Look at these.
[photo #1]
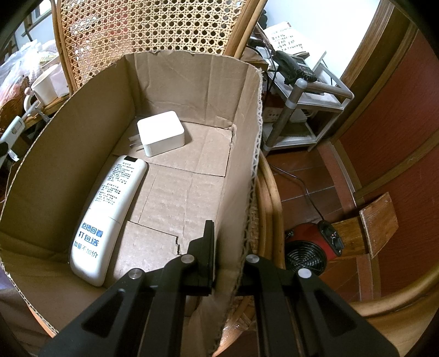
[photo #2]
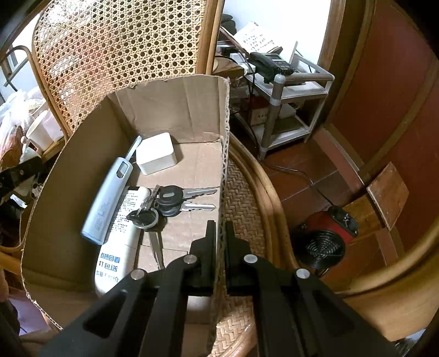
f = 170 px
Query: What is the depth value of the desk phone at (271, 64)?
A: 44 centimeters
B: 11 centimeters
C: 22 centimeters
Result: A
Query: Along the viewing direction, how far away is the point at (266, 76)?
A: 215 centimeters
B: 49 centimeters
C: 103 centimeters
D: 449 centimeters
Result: B
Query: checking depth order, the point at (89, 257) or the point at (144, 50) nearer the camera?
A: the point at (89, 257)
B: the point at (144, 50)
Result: A
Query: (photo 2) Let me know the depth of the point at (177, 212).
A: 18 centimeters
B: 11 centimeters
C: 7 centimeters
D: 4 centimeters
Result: A
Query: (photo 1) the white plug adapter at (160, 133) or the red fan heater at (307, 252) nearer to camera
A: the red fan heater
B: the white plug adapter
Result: B
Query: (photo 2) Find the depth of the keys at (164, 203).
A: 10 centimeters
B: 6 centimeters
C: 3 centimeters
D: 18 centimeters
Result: D
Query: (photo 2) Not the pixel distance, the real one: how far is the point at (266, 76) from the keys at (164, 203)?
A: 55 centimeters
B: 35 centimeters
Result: A
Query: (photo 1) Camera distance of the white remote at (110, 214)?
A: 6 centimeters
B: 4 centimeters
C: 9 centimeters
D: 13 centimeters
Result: D
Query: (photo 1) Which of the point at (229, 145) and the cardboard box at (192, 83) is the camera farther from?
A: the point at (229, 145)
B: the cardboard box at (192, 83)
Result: A
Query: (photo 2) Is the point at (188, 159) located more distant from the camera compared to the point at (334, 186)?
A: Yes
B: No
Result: B
